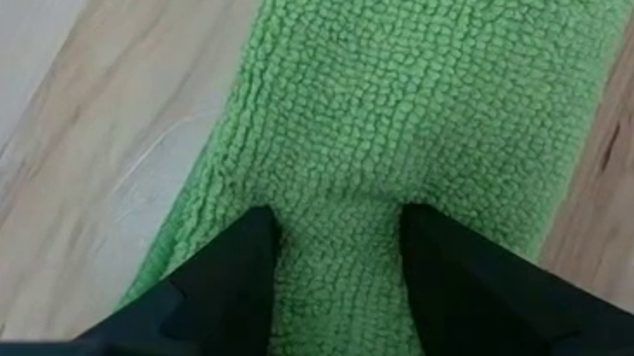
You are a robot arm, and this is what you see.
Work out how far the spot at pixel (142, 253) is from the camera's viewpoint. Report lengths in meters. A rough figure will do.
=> I'd say 0.10 m.
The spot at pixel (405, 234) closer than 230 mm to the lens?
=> Yes.
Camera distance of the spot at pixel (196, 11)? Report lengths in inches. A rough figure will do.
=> That's 4 in.
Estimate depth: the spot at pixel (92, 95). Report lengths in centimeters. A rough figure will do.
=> 11 cm, roughly.
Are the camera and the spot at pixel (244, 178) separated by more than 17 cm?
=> No.
